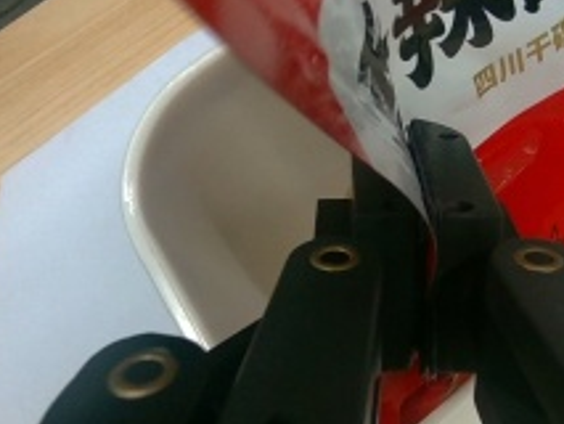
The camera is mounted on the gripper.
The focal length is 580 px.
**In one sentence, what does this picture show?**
A black gripper holds a red and white packet with Chinese writing next to a white container.

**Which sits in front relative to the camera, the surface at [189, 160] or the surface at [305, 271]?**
The surface at [305, 271] is closer to the camera.

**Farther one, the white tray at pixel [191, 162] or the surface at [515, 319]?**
The white tray at pixel [191, 162], it's more distant.

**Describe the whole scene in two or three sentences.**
A black robotic gripper is closed on a shiny red and white packet printed with Chinese characters. Behind it is an empty-looking white container with a rounded corner, resting on a white surface. A light wood surface is visible in the upper left.

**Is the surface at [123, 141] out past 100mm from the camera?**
Yes.

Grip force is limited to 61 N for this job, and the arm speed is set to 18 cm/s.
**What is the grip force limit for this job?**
61 N

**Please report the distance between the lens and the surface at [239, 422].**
The depth is 55mm.

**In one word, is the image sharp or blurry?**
Blurry

